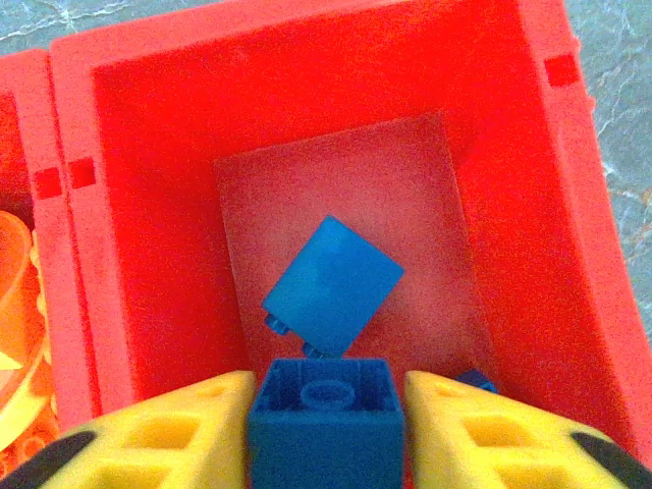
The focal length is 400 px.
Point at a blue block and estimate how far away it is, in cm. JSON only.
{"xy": [324, 423], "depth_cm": 7.9}
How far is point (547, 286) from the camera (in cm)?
10.3
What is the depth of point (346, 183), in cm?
16.6
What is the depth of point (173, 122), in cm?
12.5
